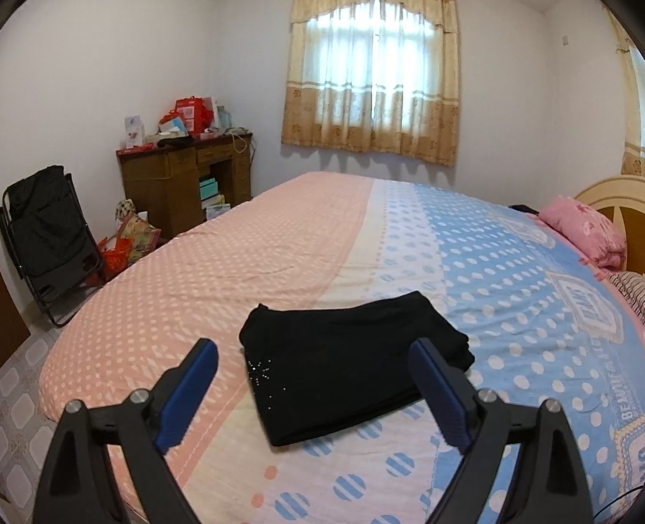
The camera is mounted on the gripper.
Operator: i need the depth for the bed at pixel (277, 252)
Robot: Approx. 56.0 centimeters.
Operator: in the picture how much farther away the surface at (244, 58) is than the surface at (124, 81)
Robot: Approx. 75.6 centimeters.
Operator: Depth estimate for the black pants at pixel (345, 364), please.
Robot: Approx. 27.5 centimeters.
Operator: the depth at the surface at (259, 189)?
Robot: Approx. 256.4 centimeters.
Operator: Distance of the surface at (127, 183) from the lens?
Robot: Approx. 152.3 centimeters.
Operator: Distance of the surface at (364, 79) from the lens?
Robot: Approx. 181.7 centimeters.
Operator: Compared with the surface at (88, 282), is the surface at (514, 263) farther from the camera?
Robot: No.
